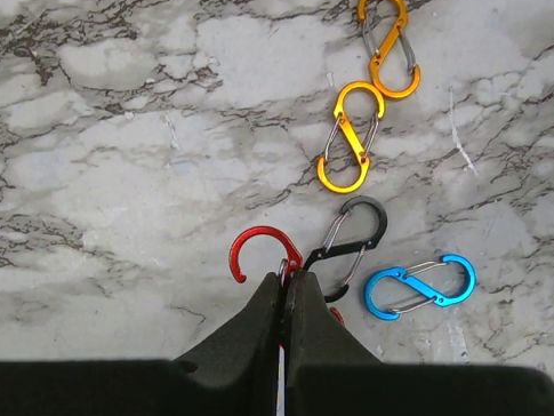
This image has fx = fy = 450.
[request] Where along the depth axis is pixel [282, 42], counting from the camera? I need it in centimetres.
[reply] Roughly 20.4 cm from the viewpoint.
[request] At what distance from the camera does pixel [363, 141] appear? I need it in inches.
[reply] 7.9 in.
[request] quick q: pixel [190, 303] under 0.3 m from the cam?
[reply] Yep.
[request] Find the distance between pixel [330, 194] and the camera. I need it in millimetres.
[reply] About 200 mm from the camera.
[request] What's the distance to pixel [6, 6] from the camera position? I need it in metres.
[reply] Its depth is about 0.202 m.
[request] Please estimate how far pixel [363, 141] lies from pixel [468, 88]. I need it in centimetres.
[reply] About 5.7 cm apart.
